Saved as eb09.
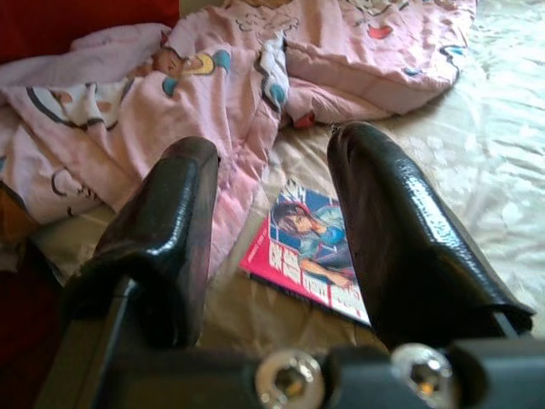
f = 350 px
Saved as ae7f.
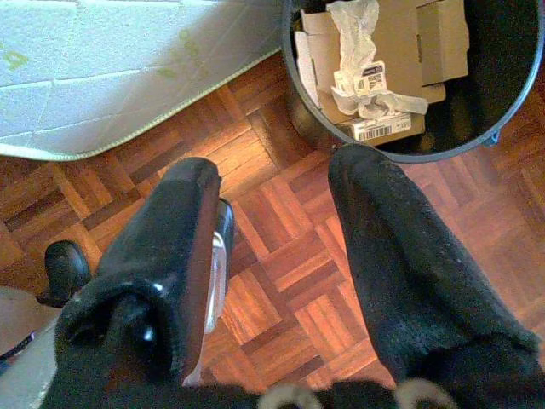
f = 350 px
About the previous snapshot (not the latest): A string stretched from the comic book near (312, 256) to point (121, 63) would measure 47 centimetres.
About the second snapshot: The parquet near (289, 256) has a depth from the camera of 66 centimetres.
